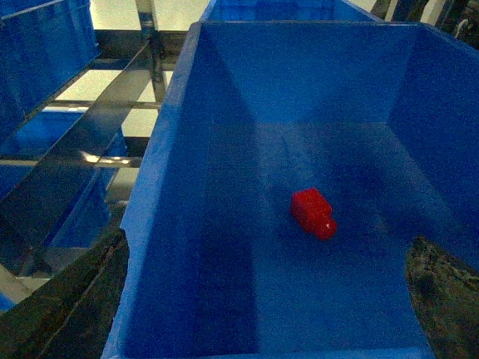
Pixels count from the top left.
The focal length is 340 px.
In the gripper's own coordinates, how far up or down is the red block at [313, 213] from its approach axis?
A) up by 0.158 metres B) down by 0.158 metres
B
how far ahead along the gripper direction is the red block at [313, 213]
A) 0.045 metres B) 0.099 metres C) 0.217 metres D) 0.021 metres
C
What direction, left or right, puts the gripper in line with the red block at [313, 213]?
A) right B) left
A
